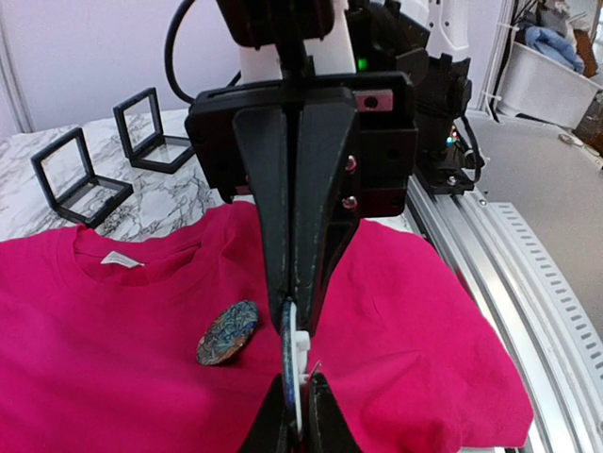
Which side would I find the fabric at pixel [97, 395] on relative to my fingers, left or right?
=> left
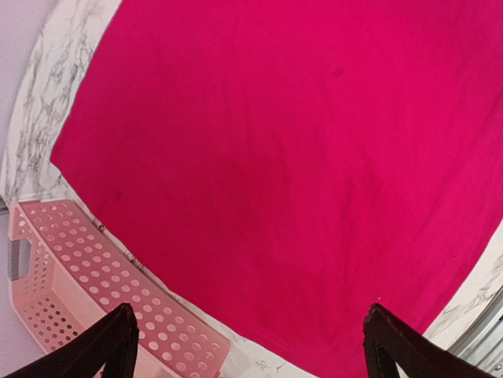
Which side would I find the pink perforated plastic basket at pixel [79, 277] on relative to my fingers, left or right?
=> left
